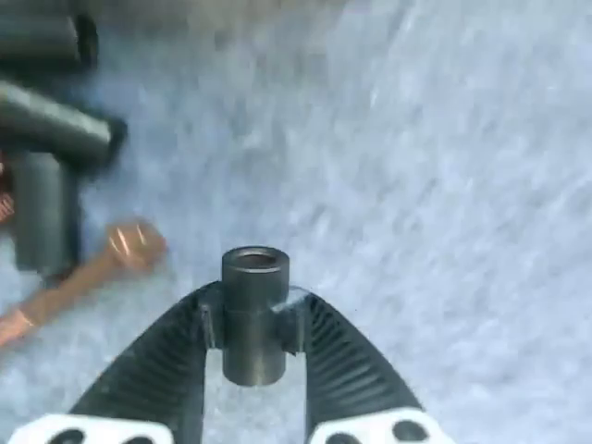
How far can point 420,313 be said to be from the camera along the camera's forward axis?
5.77 inches

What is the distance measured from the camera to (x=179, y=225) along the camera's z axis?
0.14 m

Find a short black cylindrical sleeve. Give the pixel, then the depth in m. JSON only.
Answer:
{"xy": [254, 277], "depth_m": 0.108}

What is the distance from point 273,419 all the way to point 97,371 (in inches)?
2.45

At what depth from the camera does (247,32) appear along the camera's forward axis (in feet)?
0.43

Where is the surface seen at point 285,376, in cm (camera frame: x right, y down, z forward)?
(-0.6, 5.4, 14.6)

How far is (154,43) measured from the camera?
0.13 meters

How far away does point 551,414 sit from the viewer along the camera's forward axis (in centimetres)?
15.5

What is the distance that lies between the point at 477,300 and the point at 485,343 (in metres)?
0.02

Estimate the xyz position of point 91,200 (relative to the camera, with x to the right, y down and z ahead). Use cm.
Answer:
(-6.8, -0.7, 13.5)

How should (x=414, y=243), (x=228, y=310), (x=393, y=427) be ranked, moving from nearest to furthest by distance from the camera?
1. (x=393, y=427)
2. (x=228, y=310)
3. (x=414, y=243)

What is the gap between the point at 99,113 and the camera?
121 millimetres

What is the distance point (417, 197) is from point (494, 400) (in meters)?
0.08

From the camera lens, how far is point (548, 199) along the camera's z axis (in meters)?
0.14

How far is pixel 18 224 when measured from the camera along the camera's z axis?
118 millimetres

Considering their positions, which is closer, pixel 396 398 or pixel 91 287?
pixel 396 398

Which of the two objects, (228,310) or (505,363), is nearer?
(228,310)

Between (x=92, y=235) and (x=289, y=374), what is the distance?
81 millimetres
